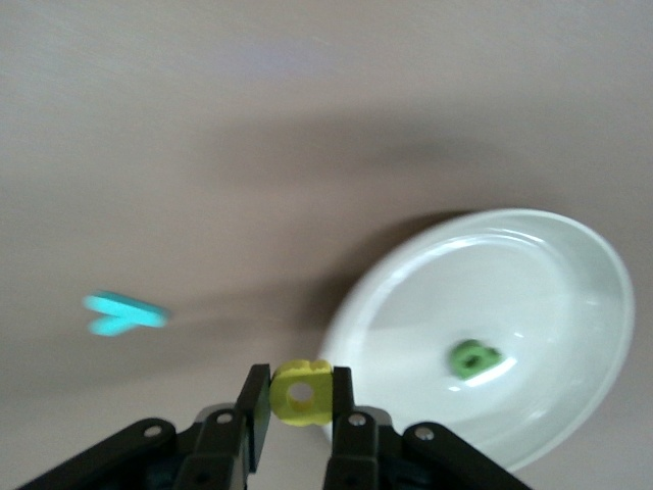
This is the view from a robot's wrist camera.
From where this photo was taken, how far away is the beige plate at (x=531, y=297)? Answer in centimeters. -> 24.8 cm
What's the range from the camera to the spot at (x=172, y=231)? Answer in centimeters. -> 20.2 cm
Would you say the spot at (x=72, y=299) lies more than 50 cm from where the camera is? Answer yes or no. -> no
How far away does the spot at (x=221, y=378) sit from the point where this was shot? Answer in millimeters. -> 238 mm
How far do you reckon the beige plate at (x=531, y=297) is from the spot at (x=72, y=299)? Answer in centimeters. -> 26.6 cm
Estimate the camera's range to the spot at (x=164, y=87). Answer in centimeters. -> 17.9 cm
